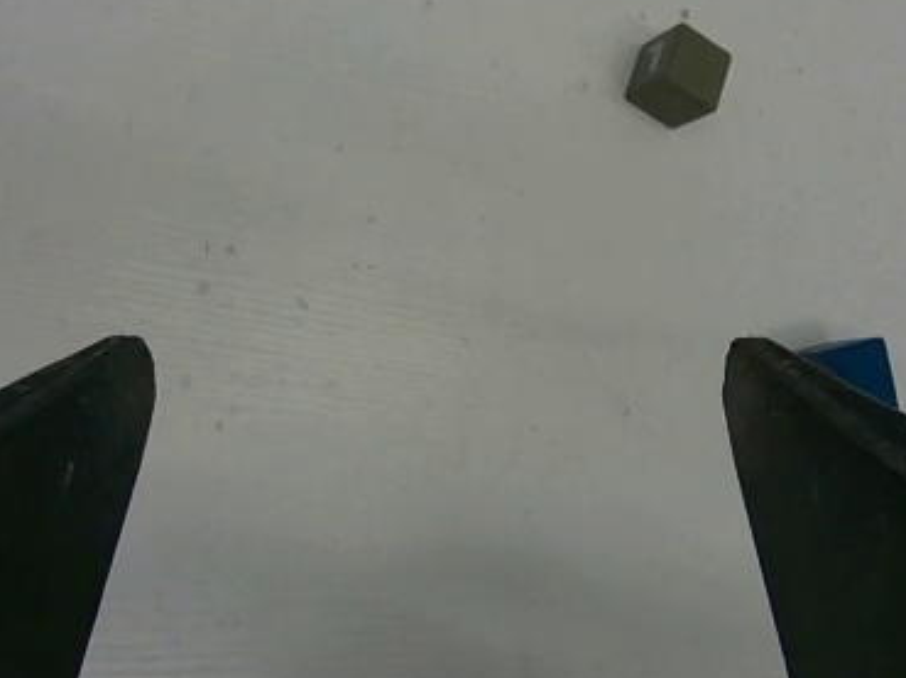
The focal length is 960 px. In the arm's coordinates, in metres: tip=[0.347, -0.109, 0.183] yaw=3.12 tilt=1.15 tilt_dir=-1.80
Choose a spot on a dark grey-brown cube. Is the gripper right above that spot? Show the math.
Dark grey-brown cube: pixel (679, 69)
Going straight down, the gripper lands at: (201, 455)
Offset right in the image ~ 0.176 m
Offset up in the image ~ 0.159 m
Image right, in the arm's axes = (cos(yaw), sin(yaw)) = (cos(3.12), sin(3.12)) = (-1.000, 0.022)
Image up, in the arm's axes = (-sin(yaw), cos(yaw)) = (-0.022, -1.000)
Move = offset right * image right + offset up * image up = 0.176 * (-1.000, 0.022) + 0.159 * (-0.022, -1.000) = (-0.179, -0.155) m
Target = tip + move = (0.347, -0.109) + (-0.179, -0.155) = (0.168, -0.264) m
Distance to move = sqrt((-0.179)**2 + (-0.155)**2) = 0.237 m
Lined up (within 0.02 m)? 0.237 >= 0.02, so no
